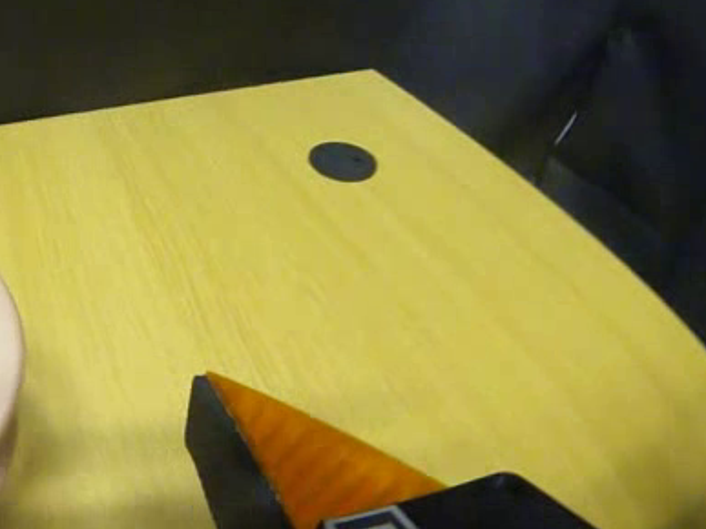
Question: nearer the camera? the surface at (x=517, y=123) or the surface at (x=4, y=141)
Answer: the surface at (x=4, y=141)

Question: Does the surface at (x=358, y=267) or the surface at (x=471, y=79) sit farther from the camera?
Answer: the surface at (x=471, y=79)

Question: What is the depth value of the wooden table @ (x=371, y=289)? Say it as you would aloud.
Answer: thirty-four centimetres

